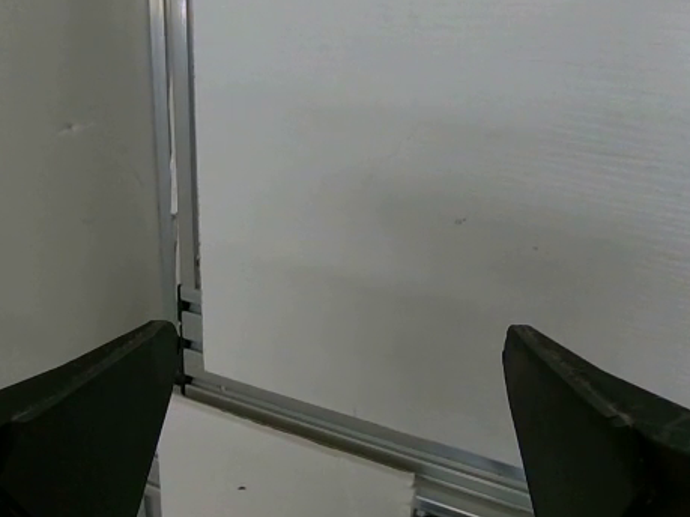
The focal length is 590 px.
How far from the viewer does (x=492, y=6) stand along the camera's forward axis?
25.3 centimetres

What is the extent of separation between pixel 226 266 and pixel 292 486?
153mm

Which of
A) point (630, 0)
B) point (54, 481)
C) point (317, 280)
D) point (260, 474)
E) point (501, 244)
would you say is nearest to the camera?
point (54, 481)

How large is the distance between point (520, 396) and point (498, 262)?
162mm

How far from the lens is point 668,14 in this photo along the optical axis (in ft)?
0.749

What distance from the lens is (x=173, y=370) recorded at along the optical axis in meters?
0.152

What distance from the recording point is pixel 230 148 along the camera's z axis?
33.0 cm

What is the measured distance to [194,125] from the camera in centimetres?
34.3

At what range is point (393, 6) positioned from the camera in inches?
10.65

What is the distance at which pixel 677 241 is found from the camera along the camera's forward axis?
9.94 inches

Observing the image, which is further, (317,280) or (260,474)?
(260,474)

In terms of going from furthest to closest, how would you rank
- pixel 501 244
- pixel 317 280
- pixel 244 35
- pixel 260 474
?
1. pixel 260 474
2. pixel 317 280
3. pixel 244 35
4. pixel 501 244

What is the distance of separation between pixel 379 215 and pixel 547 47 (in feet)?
0.367

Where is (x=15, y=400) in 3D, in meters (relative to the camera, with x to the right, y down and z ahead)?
(-0.052, 0.022, 0.093)

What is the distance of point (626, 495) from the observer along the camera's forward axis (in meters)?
0.080

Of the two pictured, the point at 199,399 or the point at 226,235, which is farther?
the point at 199,399

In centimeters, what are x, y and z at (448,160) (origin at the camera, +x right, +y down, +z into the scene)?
(5.0, -4.7, 28.2)

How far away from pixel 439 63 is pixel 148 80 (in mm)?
196

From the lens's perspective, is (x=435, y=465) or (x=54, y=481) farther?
(x=435, y=465)

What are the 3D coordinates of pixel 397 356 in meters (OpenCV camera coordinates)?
(0.030, 0.055, 0.329)

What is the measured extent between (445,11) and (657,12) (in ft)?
0.281

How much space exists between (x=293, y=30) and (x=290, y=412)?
0.228m

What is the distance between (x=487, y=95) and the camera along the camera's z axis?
0.871ft
